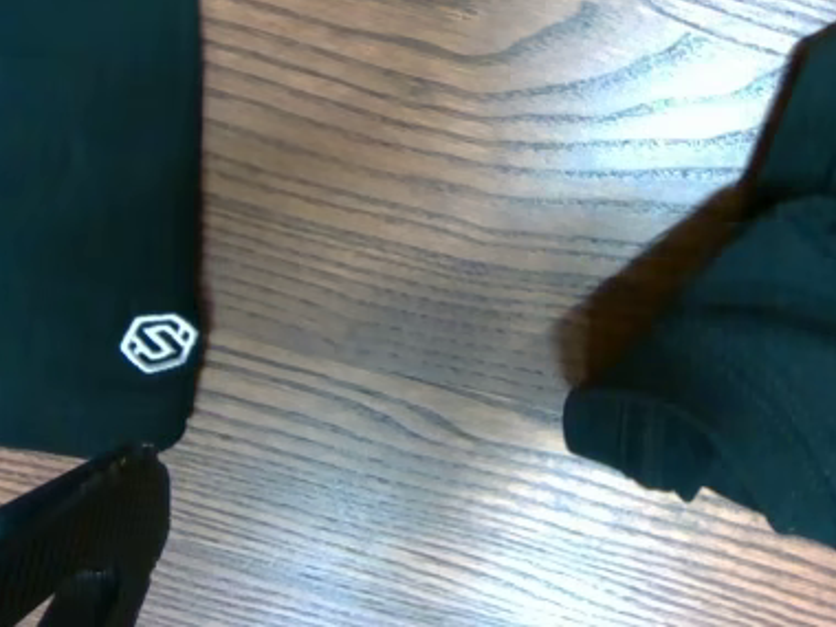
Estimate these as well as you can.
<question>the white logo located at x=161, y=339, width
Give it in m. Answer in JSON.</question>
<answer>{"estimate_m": 0.019}</answer>
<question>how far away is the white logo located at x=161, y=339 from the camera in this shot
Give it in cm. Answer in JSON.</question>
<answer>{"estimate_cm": 20.2}</answer>
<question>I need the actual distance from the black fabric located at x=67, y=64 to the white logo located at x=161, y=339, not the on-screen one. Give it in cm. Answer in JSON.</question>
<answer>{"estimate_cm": 8.2}</answer>
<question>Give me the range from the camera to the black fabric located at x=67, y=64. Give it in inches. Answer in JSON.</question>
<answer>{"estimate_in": 7.8}</answer>
